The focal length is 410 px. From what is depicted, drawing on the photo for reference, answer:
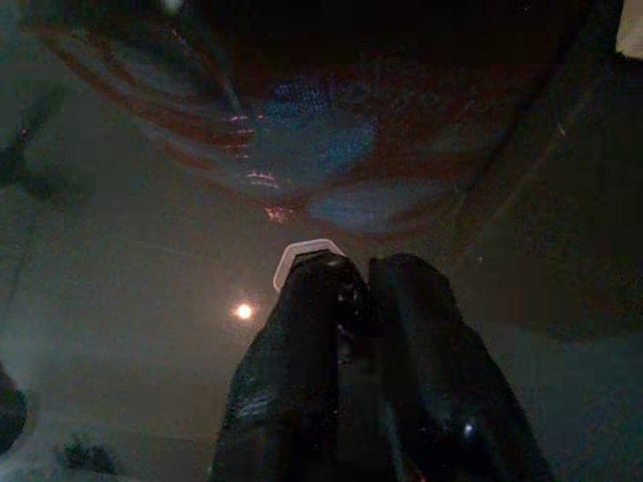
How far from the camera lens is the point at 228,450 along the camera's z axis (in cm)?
5.5

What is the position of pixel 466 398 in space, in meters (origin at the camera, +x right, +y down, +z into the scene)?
(0.020, 0.023, 0.057)

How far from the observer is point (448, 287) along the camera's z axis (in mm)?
81

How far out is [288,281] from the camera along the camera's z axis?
8.6cm

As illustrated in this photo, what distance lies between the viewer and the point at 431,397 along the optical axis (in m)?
0.06

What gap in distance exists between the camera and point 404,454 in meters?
0.06

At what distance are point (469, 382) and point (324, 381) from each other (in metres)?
0.02

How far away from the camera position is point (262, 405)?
5.8 cm

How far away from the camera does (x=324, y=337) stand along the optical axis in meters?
0.07

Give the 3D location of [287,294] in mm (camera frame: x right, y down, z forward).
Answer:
(-7, 11, 79)

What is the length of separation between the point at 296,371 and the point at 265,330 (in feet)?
0.05

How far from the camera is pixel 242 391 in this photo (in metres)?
0.06

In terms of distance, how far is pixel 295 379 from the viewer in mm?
60

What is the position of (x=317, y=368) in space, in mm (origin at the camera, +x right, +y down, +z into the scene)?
(-1, 20, 62)
